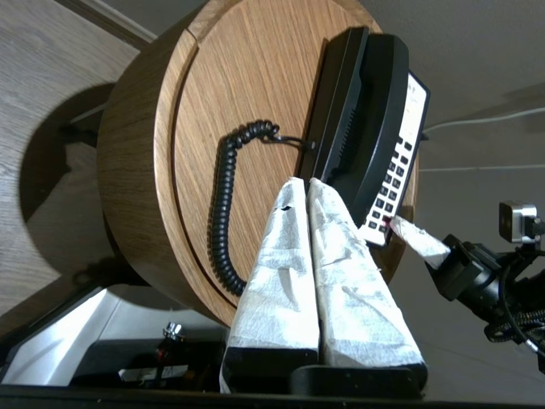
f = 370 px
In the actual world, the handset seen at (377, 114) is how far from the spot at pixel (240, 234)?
about 17 centimetres
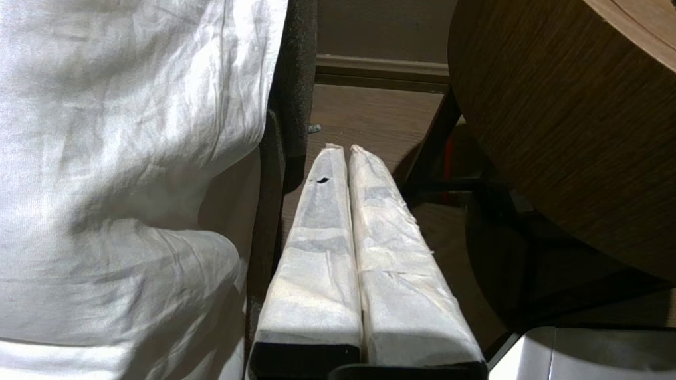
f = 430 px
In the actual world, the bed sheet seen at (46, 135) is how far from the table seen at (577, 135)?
about 29 centimetres
